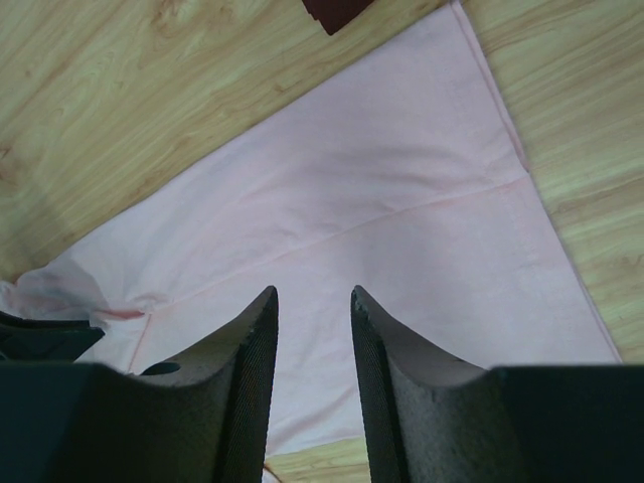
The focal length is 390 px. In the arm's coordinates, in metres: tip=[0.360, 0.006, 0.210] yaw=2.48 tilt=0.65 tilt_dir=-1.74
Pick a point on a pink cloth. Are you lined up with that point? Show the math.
Pink cloth: at (387, 183)
Going straight down, the gripper lands at: (395, 198)
Error right in the picture ≈ -0.007 m
Error up in the picture ≈ 0.012 m
Picture right, in the arm's axes = (cos(yaw), sin(yaw)) = (cos(2.48), sin(2.48)) = (-0.789, 0.614)
Picture up, in the arm's axes = (-sin(yaw), cos(yaw)) = (-0.614, -0.789)
Move = error right × picture right + error up × picture up = -0.007 × (-0.789, 0.614) + 0.012 × (-0.614, -0.789) = (-0.002, -0.014) m
Goal = tip + move = (0.360, 0.006) + (-0.002, -0.014) = (0.358, -0.008) m
Distance to move = √((-0.002)² + (-0.014)²) = 0.014 m
Lined up (within 0.02 m)? 0.014 < 0.02, so yes
